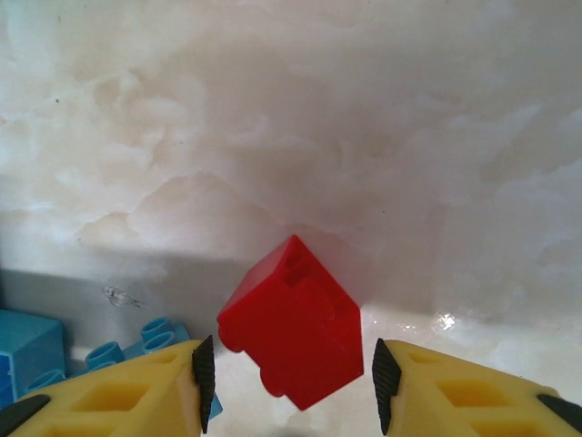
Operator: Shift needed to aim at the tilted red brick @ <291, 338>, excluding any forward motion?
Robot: left: 0.1 centimetres, up: 1.0 centimetres
